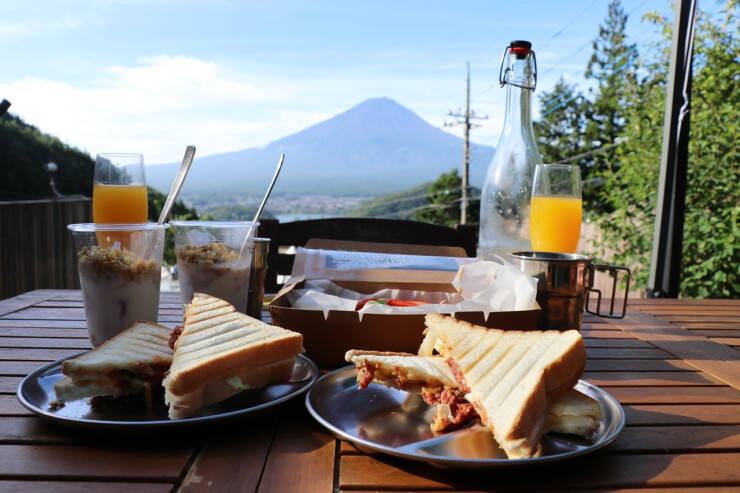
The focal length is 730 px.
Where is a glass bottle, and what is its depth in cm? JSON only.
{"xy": [510, 161], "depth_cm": 91.3}
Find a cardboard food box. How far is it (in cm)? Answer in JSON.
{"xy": [378, 325], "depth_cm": 62.4}
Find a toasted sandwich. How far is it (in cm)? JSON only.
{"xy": [453, 399], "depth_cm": 51.1}
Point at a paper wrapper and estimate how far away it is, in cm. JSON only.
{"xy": [467, 298], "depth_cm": 75.1}
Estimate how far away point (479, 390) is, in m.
0.494
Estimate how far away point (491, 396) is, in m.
0.487
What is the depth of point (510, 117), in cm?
89.2
